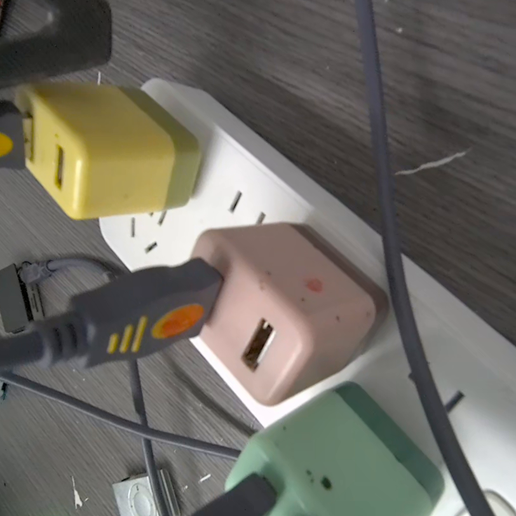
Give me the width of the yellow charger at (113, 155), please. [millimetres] It measures about 52 mm.
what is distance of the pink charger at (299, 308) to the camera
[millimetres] Depth: 92 mm.
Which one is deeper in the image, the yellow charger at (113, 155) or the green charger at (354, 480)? That's the yellow charger.
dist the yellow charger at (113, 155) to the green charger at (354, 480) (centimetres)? Around 10.8 cm.
